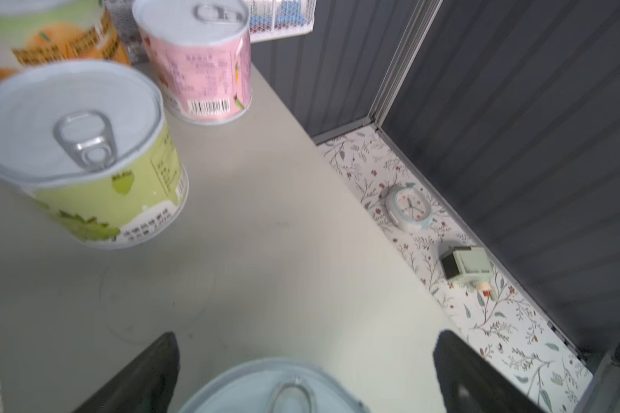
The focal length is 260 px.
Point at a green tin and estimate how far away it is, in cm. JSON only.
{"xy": [95, 174], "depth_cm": 10.9}
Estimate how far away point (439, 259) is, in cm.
58.9
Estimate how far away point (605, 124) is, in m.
0.425
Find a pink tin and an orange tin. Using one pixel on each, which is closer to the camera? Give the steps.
Pink tin: at (200, 55), depth: about 17.0 cm
Orange tin: at (35, 24), depth: about 12.9 cm
Comparison: 12.9 < 17.0
Answer: orange tin
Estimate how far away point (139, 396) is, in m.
0.073
